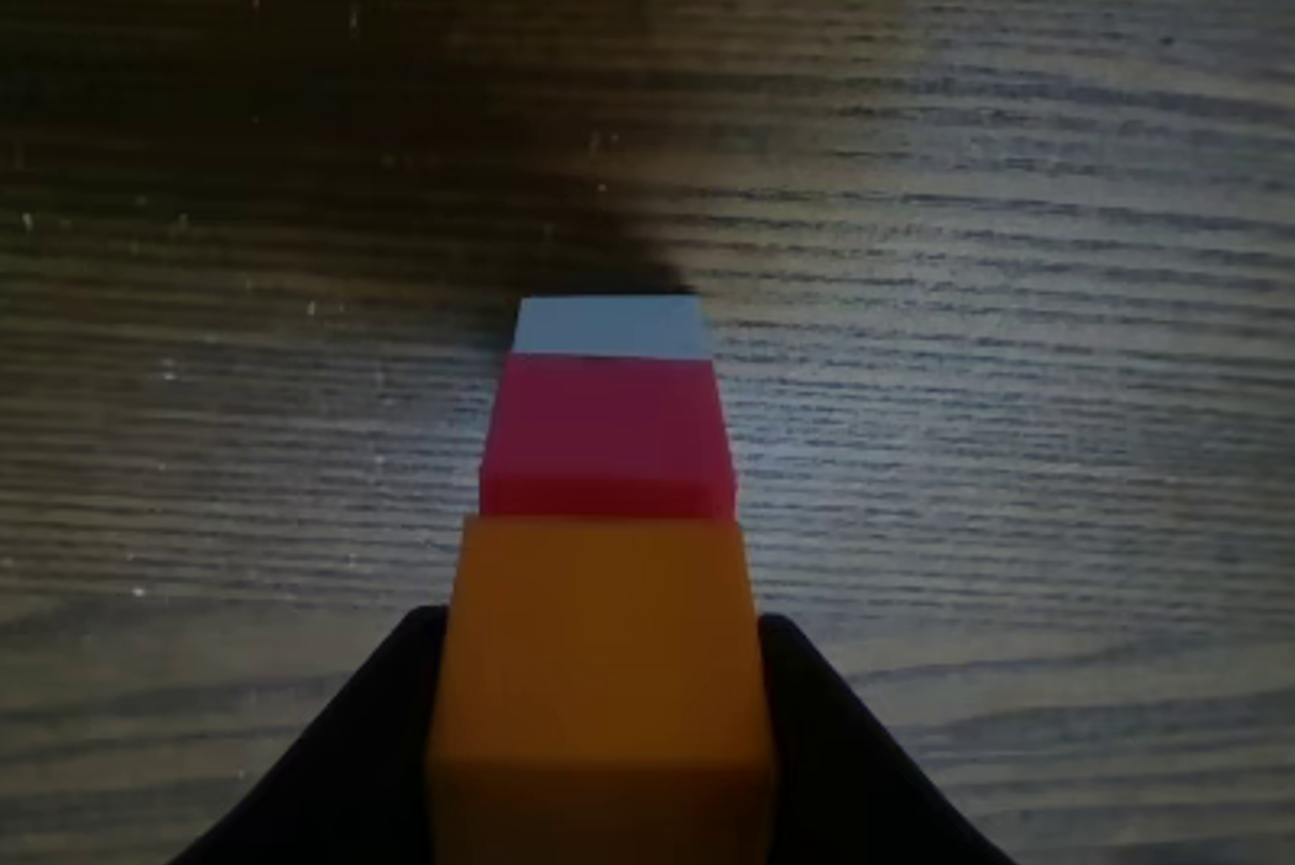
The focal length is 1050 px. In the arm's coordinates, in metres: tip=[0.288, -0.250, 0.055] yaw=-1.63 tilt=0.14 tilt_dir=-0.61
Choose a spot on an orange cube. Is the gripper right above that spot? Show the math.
Orange cube: at (597, 733)
Where the gripper would land: (588, 676)
Offset right in the image ≈ 0.001 m
Offset up in the image ≈ 0.008 m, after correcting for the viewing angle (in raw pixels, the point is below the landing spot)
Image right, in the arm's axes = (cos(yaw), sin(yaw)) = (cos(-1.63), sin(-1.63)) = (-0.059, -0.998)
Image up, in the arm's axes = (-sin(yaw), cos(yaw)) = (0.998, -0.059)
Move = offset right * image right + offset up * image up = 0.001 * (-0.059, -0.998) + 0.008 * (0.998, -0.059) = (0.008, -0.001) m
New position = tip + move = (0.288, -0.250) + (0.008, -0.001) = (0.296, -0.251) m
Distance to move = sqrt(0.008^2 + (-0.001)^2) = 0.008 m
Lined up (within 0.02 m)? 0.008 < 0.02, so yes
